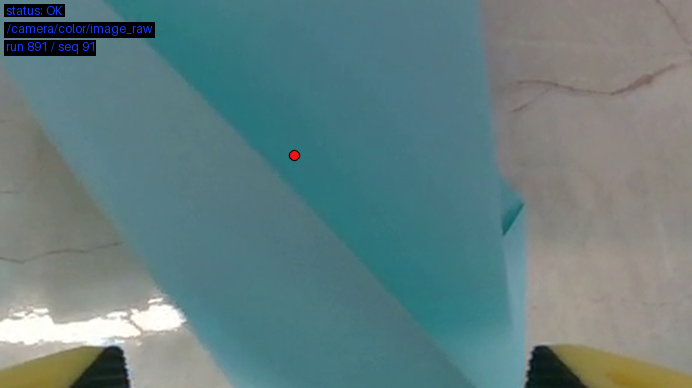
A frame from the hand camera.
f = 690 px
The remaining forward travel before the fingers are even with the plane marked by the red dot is 3 cm.
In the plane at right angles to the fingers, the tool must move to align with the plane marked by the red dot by 0 cm to the left and 2 cm up.
